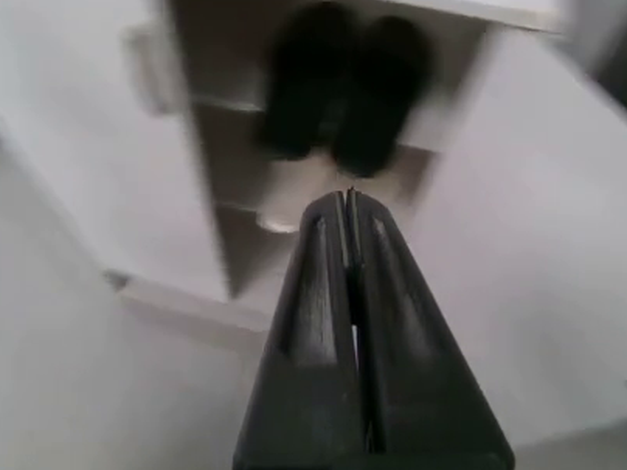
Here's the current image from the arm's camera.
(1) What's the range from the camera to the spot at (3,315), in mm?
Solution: approximately 1063 mm
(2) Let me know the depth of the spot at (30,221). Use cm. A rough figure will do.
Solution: approximately 116 cm
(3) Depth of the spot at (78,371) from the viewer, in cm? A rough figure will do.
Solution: approximately 101 cm
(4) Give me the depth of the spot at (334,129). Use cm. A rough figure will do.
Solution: approximately 58 cm
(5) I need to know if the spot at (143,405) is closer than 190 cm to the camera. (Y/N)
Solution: Y
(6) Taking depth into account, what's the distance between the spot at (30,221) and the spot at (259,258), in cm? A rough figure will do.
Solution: approximately 59 cm
